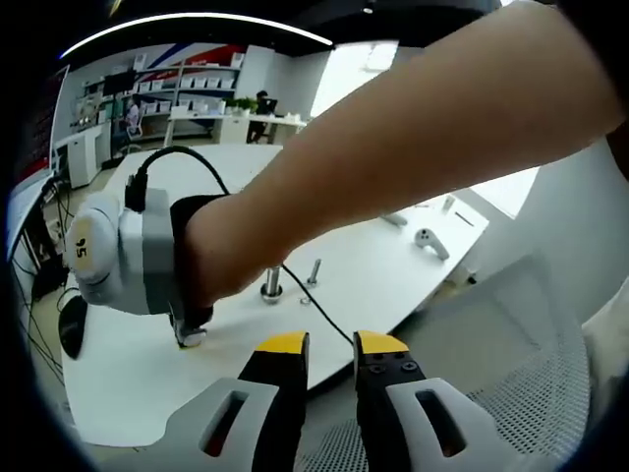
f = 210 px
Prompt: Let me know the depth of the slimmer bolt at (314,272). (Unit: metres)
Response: Roughly 0.370 metres.

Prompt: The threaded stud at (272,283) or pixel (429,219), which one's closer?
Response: The threaded stud at (272,283).

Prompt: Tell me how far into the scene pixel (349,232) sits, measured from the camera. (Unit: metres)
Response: Roughly 0.565 metres.

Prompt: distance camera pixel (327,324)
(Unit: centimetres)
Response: Roughly 31.2 centimetres.

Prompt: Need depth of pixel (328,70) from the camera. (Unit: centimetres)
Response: Roughly 358.1 centimetres.

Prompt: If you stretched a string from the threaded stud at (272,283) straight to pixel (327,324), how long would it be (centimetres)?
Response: Roughly 10.8 centimetres.

